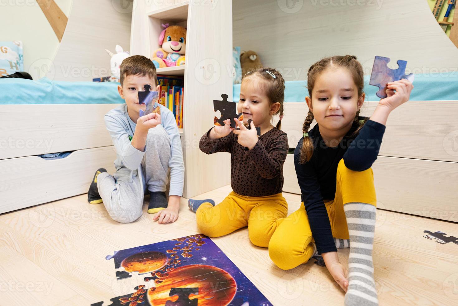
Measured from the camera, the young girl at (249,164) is 1.59 m away.
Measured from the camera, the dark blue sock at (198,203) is 1.79 m away.
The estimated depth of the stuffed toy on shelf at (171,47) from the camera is 2.14 m.
